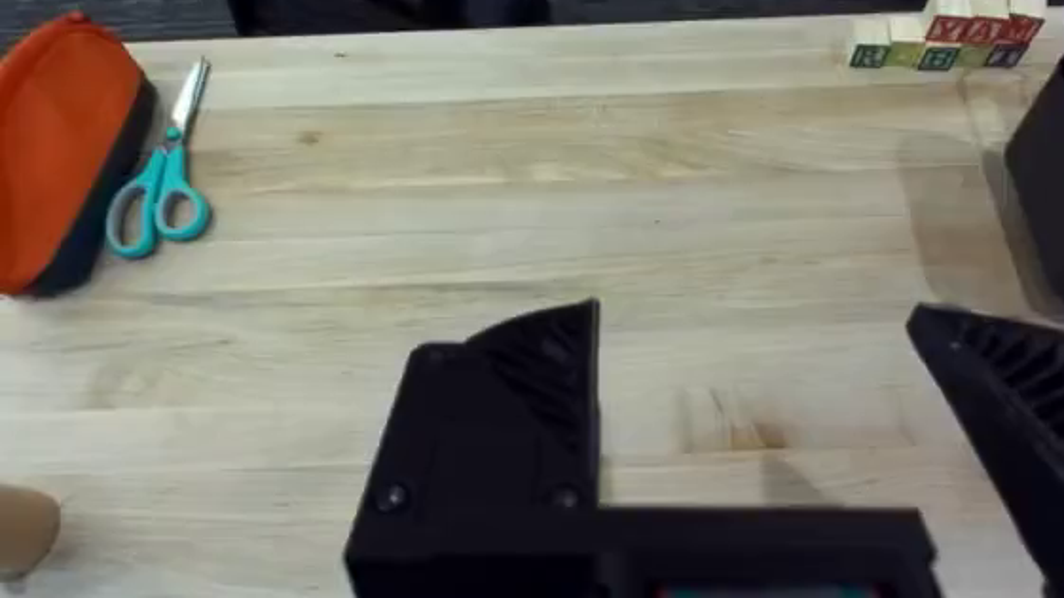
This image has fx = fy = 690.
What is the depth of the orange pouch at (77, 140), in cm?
58.0
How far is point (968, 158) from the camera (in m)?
0.58
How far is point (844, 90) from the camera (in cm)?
62.1
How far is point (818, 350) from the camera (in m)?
0.51
